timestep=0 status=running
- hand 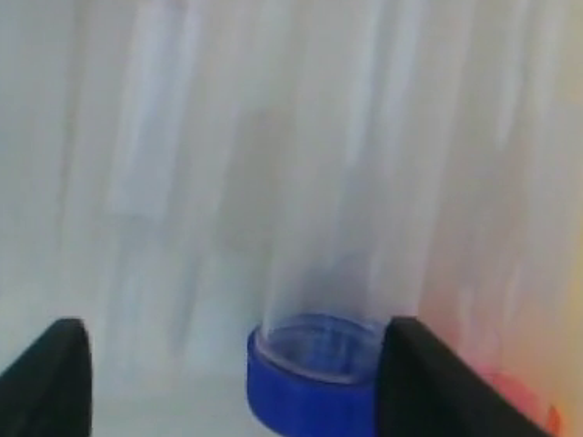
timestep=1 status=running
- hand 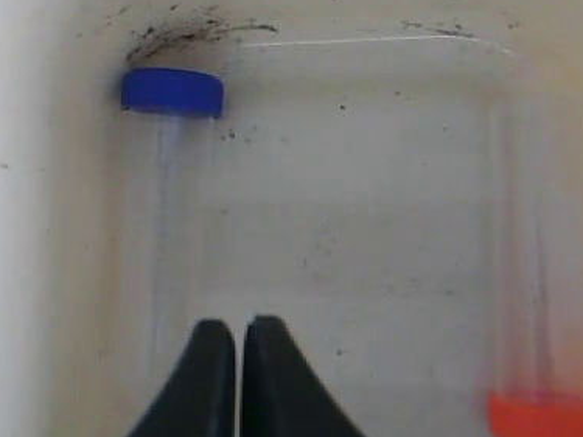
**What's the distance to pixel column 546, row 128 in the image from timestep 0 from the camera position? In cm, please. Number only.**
15.7

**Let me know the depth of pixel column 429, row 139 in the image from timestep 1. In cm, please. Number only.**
25.9

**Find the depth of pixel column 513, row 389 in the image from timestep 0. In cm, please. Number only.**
17.4

